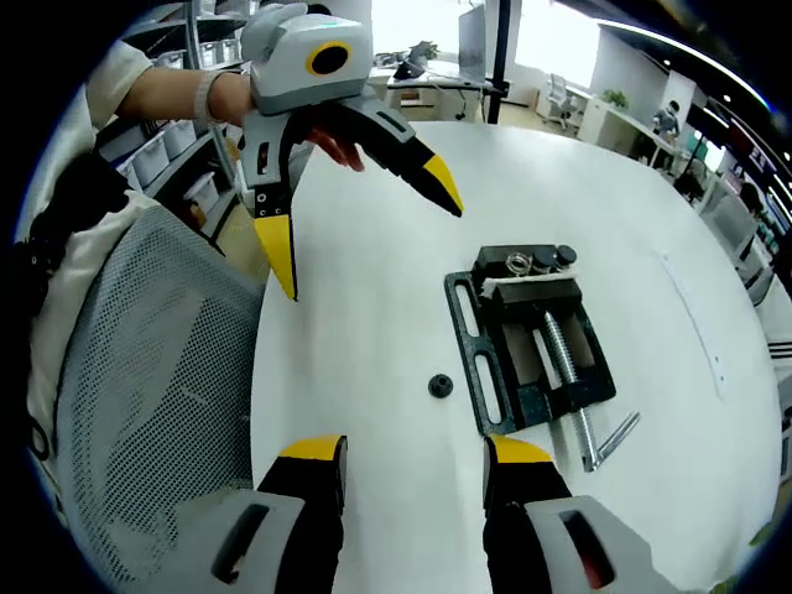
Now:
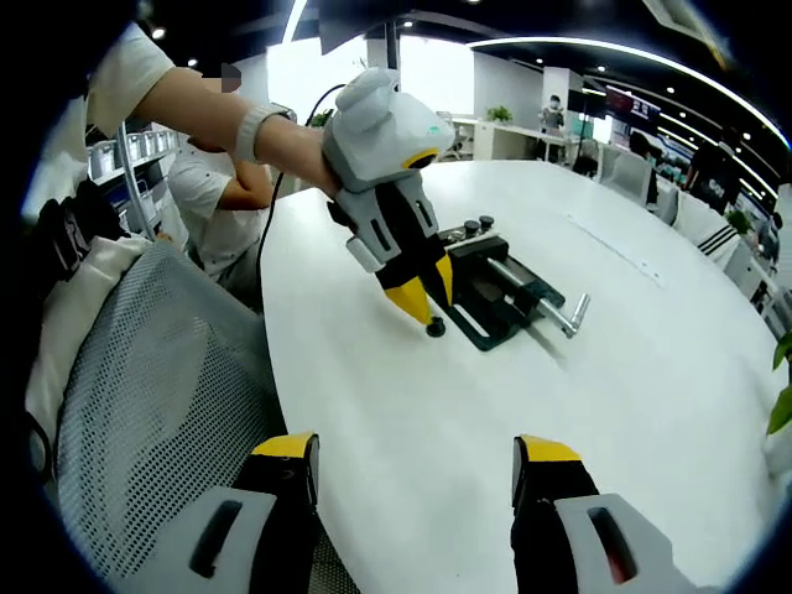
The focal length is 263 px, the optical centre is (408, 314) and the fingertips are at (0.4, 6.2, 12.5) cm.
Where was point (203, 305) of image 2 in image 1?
[193, 278]
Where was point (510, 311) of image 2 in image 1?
[535, 407]
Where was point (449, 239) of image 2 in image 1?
[507, 265]
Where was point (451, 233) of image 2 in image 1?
[512, 255]
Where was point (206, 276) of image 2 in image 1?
[199, 245]
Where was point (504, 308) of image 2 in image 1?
[530, 400]
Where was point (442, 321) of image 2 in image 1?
[450, 383]
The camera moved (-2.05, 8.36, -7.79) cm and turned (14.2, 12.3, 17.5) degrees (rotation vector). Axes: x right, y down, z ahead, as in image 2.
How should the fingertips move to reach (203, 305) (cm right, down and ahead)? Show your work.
In image 1: (193, 278)
Lens distortion: too large to triangulate
Estimated depth ≈ 21.5 cm
Right of the camera ≈ -21.6 cm
Down from the camera ≈ -1.0 cm
Offset = (right, down, depth) - fingertips = (-21.6, -1.0, 21.5) - (0.4, 6.2, 12.5) = (-22.0, -7.2, 9.0) cm
Between the fingers? no
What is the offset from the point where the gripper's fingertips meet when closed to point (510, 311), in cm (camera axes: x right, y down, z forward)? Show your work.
In image 1: (535, 407)
Lens distortion: significant, but it mostly cancels in the depth
With the camera's turn undone = (535, 407) rotated by (-14.2, -12.3, -17.5) degrees = (512, 438)
Parallax in y = 438 - 311 = 127 px
Pixels from centre = 438 - 314 = 124 px
Depth = (focal length * move down - pixels from centre * move ahead) / parallax = (263 * 8.36 - 124 * (-7.79)) / 127 = (2198.68 - (-965.96)) / 127 = 3164.64 / 127 = 24.9 cm
Right of the camera ≈ 10.2 cm
Down from the camera ≈ -0.4 cm
Offset = (right, down, depth) - fingertips = (10.2, -0.4, 24.9) - (0.4, 6.2, 12.5) = (9.8, -6.6, 12.4) cm
Between the fingers? no
